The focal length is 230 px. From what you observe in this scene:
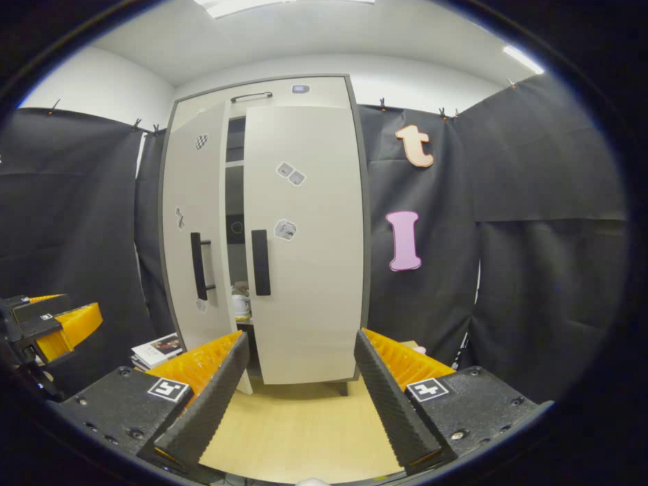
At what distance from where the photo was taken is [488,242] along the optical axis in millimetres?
878

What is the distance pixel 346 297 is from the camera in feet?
1.550

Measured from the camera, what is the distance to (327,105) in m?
0.467

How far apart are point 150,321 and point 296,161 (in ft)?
4.293

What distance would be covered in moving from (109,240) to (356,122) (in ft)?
4.027

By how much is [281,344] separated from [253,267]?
0.219 meters

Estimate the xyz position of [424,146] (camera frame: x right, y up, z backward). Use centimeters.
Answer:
(55.7, 58.7, -99.5)

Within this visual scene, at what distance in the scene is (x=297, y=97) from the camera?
0.466 meters

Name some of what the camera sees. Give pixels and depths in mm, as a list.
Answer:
- light shoe (241, 302): 497 mm

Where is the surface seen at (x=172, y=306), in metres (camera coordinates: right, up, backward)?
(-0.381, -0.185, -0.445)

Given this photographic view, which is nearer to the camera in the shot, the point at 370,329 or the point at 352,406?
the point at 352,406

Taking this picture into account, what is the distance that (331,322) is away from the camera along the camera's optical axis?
46.8 cm

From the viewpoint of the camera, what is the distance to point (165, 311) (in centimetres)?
98.0

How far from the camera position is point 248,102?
1.527ft

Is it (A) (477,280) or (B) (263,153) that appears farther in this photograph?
(A) (477,280)

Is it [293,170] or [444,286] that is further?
[444,286]

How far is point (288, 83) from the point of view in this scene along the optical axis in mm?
462

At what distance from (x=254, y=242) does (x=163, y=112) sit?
1.552 m
